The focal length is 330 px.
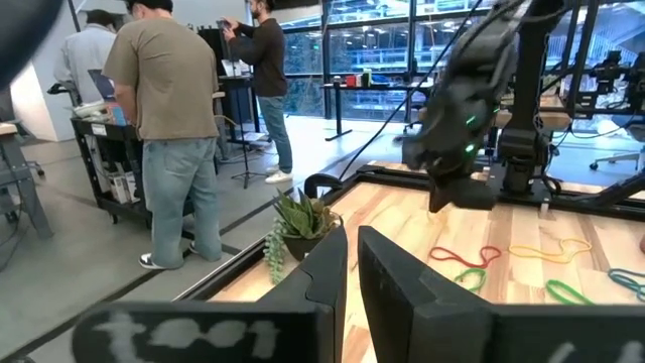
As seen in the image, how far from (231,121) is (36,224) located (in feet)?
7.638

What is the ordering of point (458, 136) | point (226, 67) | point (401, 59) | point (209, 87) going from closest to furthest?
point (458, 136), point (209, 87), point (226, 67), point (401, 59)

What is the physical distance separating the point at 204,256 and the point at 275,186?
4.480ft

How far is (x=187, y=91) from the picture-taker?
5.575ft

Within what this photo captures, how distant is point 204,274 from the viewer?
6.694 ft

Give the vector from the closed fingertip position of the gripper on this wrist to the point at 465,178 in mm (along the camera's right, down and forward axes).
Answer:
(183, -27, 338)

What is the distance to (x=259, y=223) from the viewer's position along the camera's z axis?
105.84 inches

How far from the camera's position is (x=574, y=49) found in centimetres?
168.7

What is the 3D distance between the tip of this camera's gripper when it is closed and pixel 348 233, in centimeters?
50.9

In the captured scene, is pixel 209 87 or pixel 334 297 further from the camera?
pixel 209 87

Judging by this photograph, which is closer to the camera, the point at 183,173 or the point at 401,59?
the point at 183,173

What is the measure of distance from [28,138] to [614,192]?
22.368ft

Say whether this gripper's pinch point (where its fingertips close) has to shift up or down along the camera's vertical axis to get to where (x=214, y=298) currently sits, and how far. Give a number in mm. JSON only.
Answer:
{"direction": "down", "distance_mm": 140}

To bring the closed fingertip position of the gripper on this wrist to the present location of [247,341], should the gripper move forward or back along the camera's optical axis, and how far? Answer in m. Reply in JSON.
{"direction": "back", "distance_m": 0.073}

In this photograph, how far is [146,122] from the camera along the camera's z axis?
1.693 metres

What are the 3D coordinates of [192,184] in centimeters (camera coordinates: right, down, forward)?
(-84.1, -0.7, 208.3)

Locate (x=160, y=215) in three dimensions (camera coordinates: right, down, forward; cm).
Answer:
(-96.8, 17.8, 192.0)

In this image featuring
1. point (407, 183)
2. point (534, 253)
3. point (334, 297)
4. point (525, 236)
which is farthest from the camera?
point (407, 183)

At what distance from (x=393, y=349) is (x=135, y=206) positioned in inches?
118.35

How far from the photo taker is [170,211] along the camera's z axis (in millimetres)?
1926

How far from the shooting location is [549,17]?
1.672 ft

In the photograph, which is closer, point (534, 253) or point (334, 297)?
point (334, 297)

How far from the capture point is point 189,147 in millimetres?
1815

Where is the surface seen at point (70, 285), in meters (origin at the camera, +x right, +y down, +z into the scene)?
(-1.568, 0.620, 1.988)

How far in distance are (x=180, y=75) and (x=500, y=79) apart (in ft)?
5.335

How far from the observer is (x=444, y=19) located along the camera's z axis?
4.379 metres

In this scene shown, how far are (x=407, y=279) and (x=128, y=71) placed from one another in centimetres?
190.6
